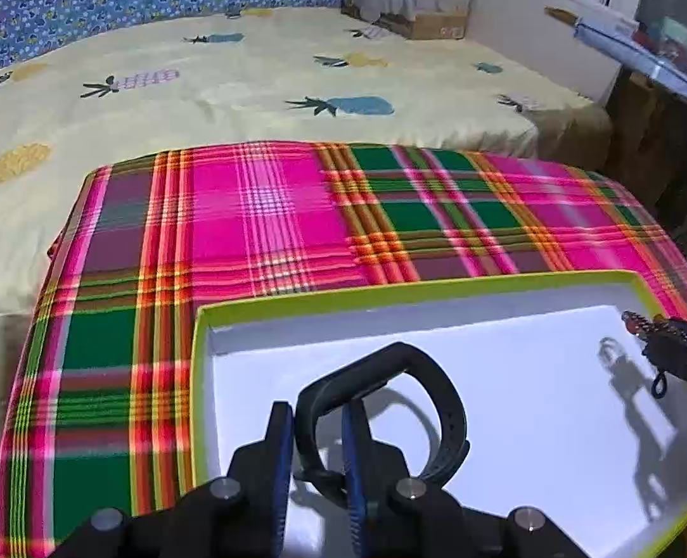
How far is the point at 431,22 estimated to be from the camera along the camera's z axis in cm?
112.3

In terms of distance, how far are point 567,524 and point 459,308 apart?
121 mm

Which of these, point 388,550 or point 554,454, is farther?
point 554,454

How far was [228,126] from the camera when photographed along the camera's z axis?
0.47 m

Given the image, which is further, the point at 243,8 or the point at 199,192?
the point at 243,8

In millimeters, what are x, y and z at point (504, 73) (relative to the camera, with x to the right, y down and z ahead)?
(508, -645, 1020)

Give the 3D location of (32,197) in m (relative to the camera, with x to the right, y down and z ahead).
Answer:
(-0.351, -0.103, 0.334)

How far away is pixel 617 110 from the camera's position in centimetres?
91.8

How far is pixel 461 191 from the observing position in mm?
299

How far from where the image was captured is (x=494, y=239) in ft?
0.86

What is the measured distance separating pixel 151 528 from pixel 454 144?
592mm

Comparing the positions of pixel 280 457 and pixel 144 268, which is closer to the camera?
pixel 280 457

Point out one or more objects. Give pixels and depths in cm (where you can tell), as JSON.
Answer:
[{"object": "green-rimmed box", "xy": [448, 286], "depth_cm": 17.8}, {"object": "band", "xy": [385, 416]}]

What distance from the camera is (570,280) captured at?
0.668 feet

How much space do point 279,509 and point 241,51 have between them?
3.075ft

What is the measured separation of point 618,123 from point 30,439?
1406 millimetres

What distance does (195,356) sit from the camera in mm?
133

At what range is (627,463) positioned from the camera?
15.4 cm
